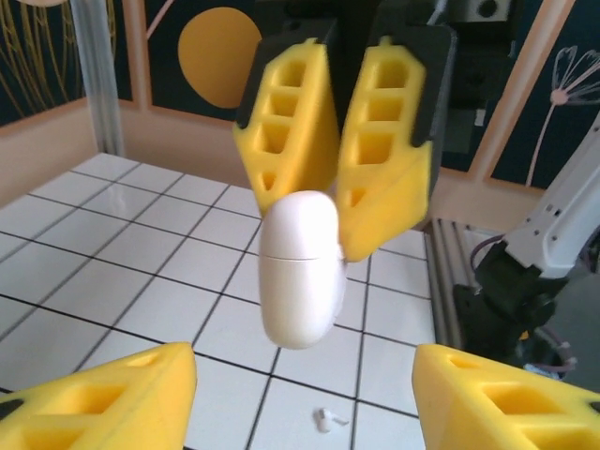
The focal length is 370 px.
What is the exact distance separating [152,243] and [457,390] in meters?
0.575

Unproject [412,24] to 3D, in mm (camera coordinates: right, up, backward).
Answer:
(36, 64, -116)

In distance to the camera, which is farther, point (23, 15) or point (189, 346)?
point (23, 15)

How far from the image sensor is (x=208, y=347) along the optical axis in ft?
1.451

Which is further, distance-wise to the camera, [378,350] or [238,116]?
[378,350]

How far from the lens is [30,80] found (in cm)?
61.5

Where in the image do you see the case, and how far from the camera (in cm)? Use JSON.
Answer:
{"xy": [300, 272], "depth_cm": 9.5}

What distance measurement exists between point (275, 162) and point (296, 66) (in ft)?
0.120

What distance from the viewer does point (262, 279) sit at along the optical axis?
101 mm

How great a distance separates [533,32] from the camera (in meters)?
0.575

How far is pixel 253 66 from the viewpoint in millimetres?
132

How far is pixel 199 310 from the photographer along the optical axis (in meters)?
0.484

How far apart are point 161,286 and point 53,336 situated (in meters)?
0.135

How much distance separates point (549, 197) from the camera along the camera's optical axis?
39.2 cm

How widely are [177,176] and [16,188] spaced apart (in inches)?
10.75

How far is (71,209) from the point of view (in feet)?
2.033

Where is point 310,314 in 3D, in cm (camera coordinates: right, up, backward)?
(0.3, -2.3, -9.9)

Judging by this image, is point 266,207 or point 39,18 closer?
point 266,207
